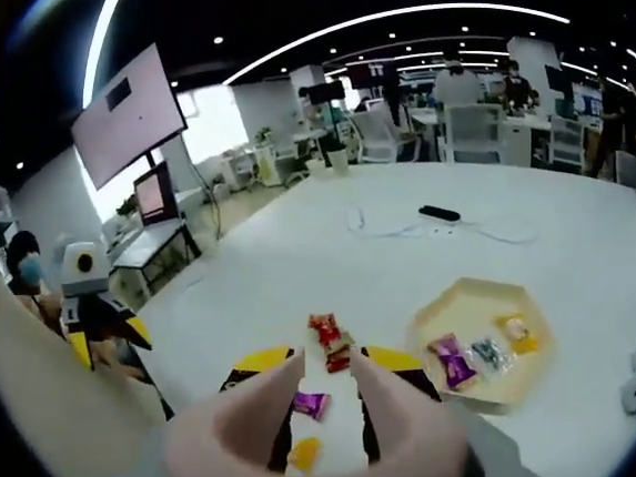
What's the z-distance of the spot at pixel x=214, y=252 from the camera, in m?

roughly 0.695 m

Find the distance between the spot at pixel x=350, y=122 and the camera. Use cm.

roughly 210.6 cm

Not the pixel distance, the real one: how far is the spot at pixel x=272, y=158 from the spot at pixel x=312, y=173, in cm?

roughly 286.6 cm

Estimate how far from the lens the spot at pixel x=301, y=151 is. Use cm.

roughly 357.3 cm

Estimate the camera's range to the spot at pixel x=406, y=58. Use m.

roughly 4.323 m

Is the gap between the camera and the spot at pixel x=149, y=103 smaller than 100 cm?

yes

